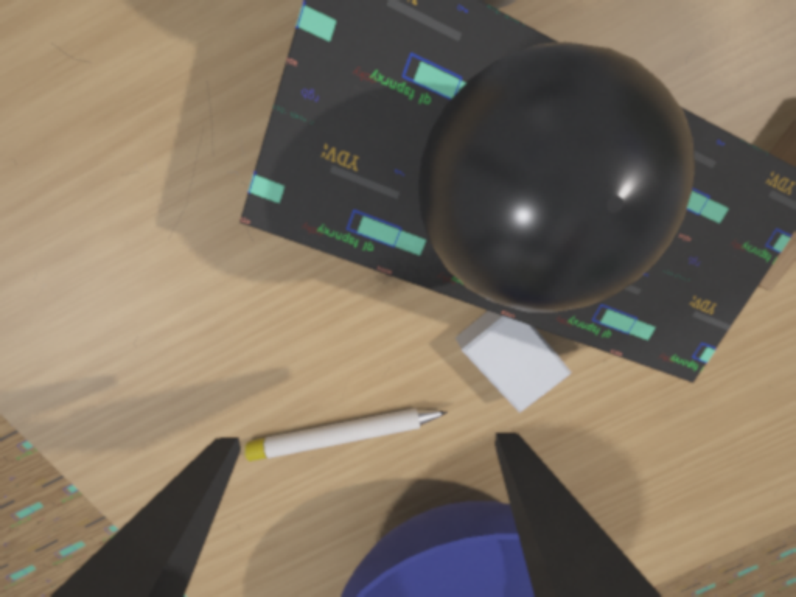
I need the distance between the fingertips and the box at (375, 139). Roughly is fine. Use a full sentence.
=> From the fingertips, the distance to the box at (375, 139) comes to 10 centimeters.
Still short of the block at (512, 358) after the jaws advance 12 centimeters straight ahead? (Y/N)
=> N
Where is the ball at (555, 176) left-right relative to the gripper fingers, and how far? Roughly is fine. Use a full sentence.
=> The left/right displacement of the ball at (555, 176) relative to the tool tip is 4 centimeters right.
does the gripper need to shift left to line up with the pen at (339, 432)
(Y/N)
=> Y
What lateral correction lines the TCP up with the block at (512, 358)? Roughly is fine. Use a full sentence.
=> I need to move sideways to line up with the block at (512, 358), and the move is 6 centimeters right.
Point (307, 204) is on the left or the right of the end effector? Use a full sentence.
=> With respect to the fingers, point (307, 204) is located on the left.
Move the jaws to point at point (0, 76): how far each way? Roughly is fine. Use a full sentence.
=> Depth aside, aligning with point (0, 76) needs a move of 14 centimeters left and 11 centimeters up.
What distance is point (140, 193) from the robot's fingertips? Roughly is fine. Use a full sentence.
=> The gap from the gripper tips to point (140, 193) is around 14 centimeters.
